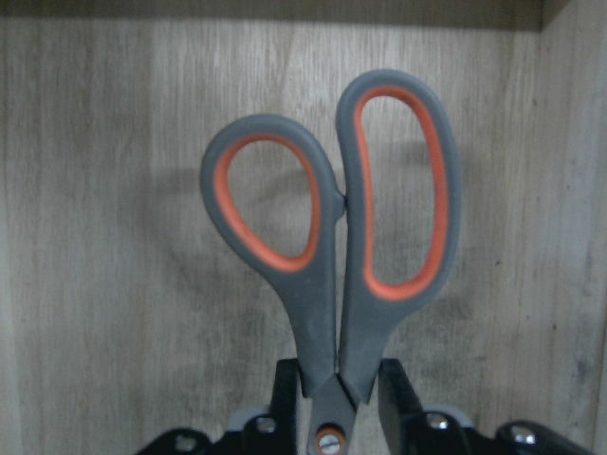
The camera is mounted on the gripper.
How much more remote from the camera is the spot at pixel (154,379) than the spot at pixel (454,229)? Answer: ~4 centimeters
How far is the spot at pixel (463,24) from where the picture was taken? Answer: ~17 centimeters
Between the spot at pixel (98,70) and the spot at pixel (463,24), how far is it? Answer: ~14 centimeters
